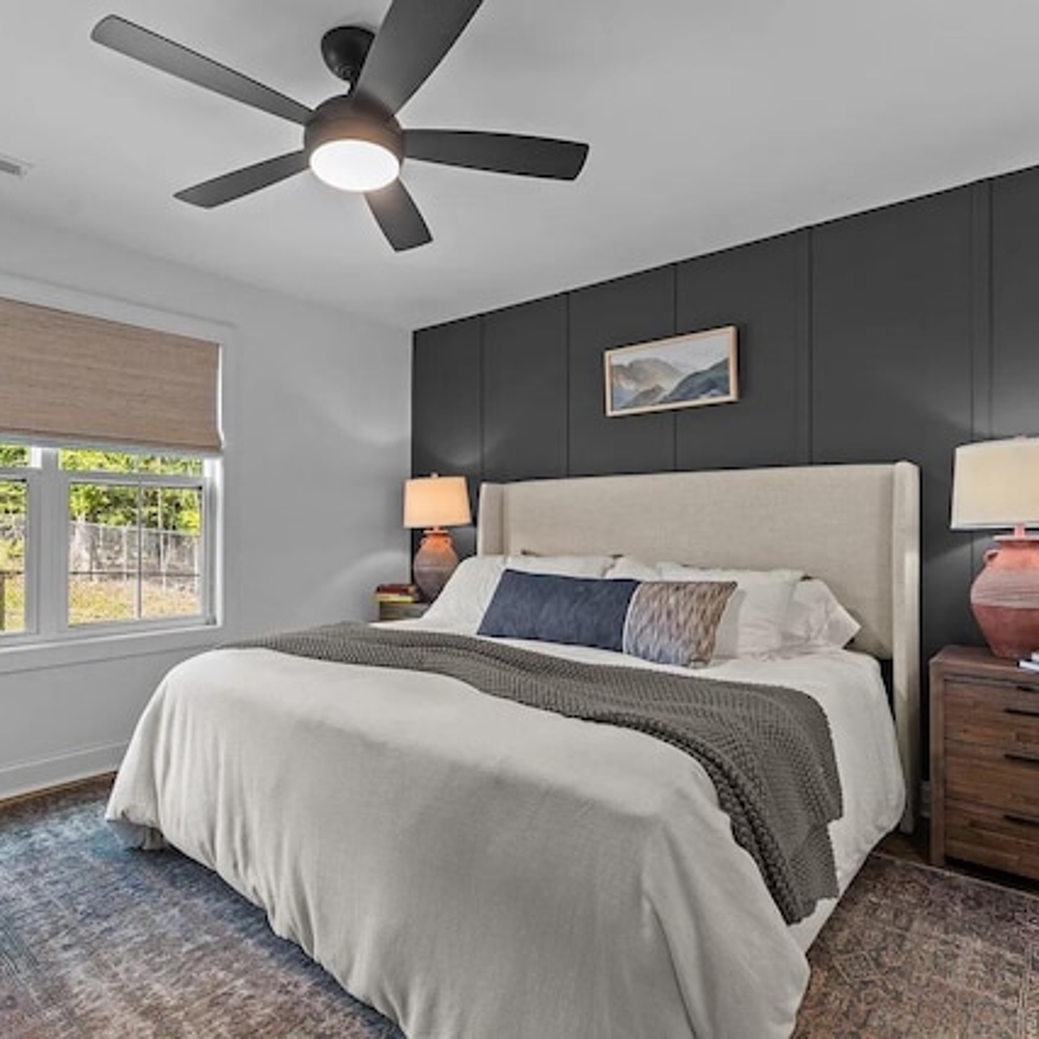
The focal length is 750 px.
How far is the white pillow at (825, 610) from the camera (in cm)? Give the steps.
Opposite edges: (783, 628), (861, 627)
True size ≈ 30.4 cm
Size in the image = √((861 - 783)² + (628 - 627)²) = 78 px
Depth = focal length · true size / size in the image = 750 · 30.4 / 78 = 292.3 cm
